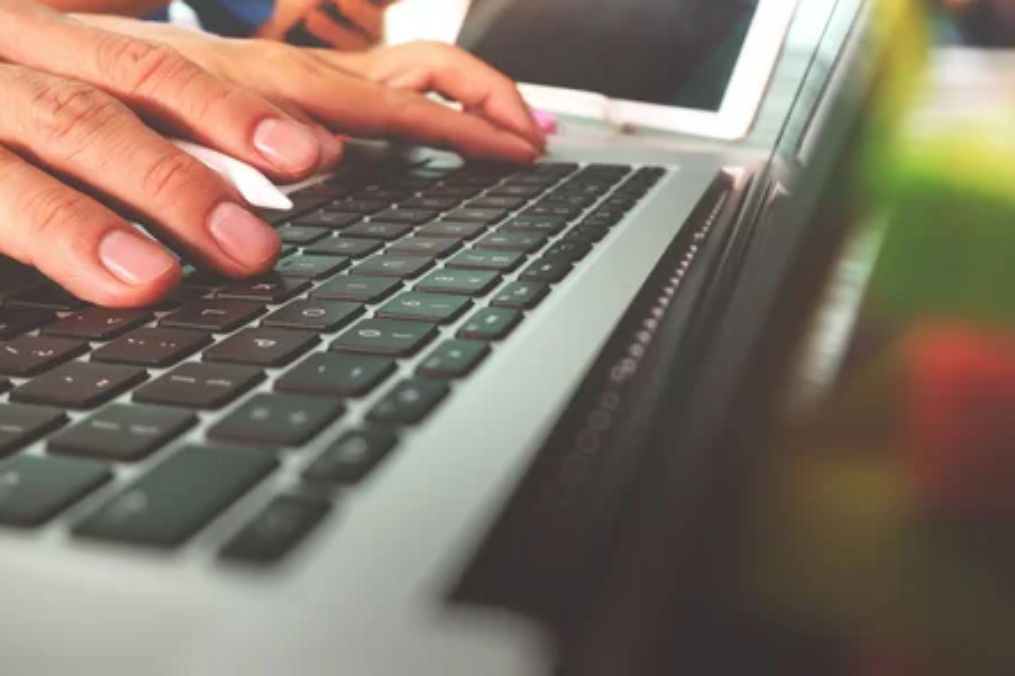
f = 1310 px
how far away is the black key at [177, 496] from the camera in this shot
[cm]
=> 13.1
